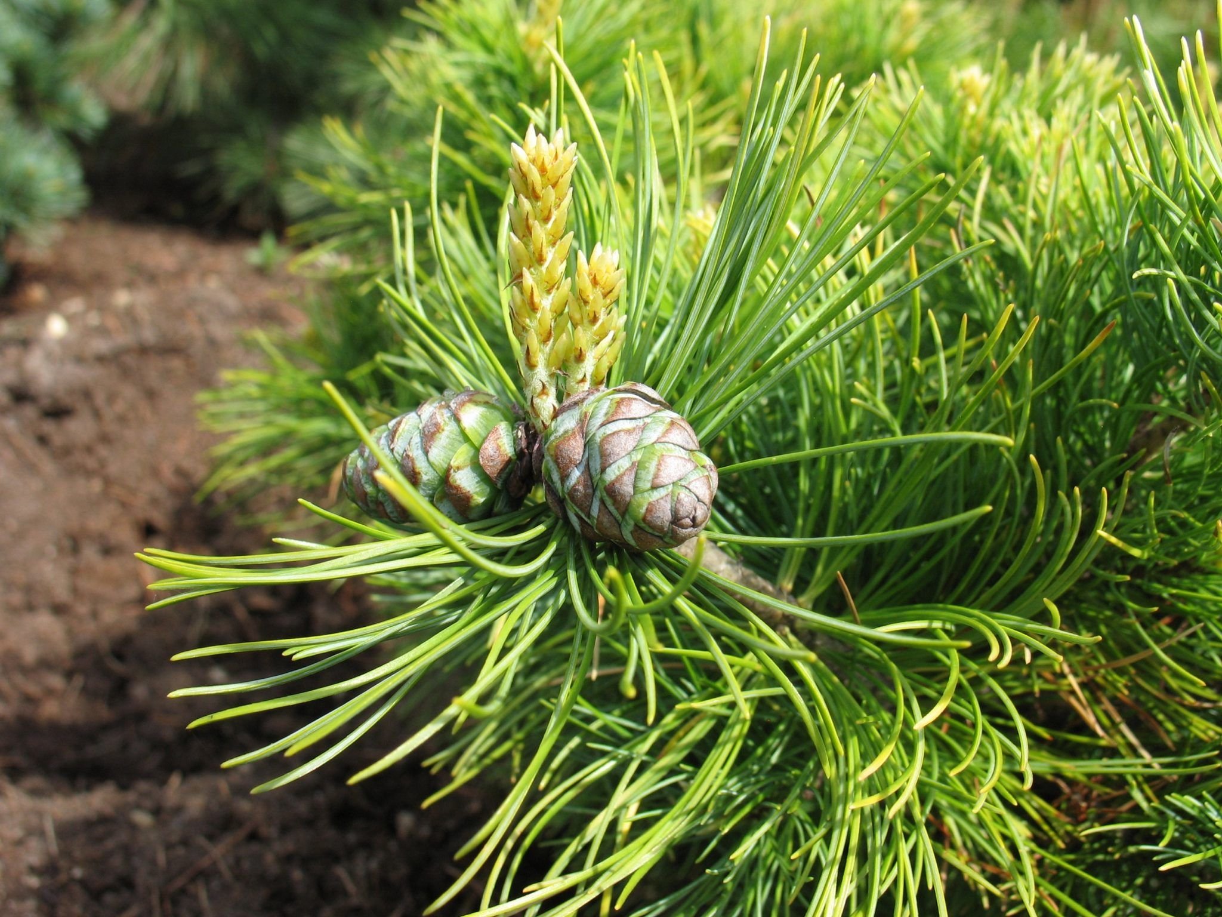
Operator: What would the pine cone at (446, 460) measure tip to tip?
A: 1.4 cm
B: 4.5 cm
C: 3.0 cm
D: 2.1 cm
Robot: B
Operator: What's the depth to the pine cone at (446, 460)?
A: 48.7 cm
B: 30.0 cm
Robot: B
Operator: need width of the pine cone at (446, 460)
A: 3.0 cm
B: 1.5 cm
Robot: A
